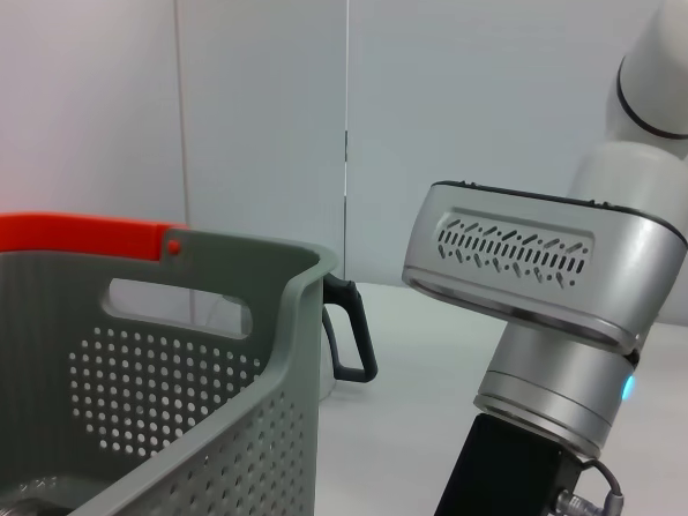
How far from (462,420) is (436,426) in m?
0.024

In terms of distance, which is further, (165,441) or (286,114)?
(286,114)

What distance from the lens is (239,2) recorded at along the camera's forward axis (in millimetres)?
673

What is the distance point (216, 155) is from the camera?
66.3cm

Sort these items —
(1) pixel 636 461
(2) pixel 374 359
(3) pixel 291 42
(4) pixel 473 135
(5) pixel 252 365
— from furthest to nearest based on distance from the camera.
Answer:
(4) pixel 473 135 → (3) pixel 291 42 → (2) pixel 374 359 → (1) pixel 636 461 → (5) pixel 252 365

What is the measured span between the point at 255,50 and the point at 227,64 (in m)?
0.055

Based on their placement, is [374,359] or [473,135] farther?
[473,135]

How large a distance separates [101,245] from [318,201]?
47.6cm

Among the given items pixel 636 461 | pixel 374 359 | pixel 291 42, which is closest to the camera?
pixel 636 461

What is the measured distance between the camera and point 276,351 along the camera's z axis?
0.307 meters

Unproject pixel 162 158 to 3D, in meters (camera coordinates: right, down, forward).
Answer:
(-0.152, -0.083, 0.588)

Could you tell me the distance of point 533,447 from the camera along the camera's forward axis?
0.286 metres

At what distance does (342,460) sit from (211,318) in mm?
209

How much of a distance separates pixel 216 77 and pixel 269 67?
10.6 centimetres

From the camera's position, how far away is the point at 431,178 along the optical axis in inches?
36.63

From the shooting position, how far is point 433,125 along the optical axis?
35.90 inches

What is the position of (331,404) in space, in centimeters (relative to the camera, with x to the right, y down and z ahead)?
(-1.1, 12.8, 61.3)

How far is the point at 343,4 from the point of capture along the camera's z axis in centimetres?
90.1

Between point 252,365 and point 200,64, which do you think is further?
point 200,64

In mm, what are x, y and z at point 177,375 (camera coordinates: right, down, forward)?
(-105, 74, 442)

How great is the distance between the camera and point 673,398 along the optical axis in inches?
25.08

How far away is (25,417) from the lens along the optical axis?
1.551 feet

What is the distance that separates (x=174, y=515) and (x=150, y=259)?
0.702 feet
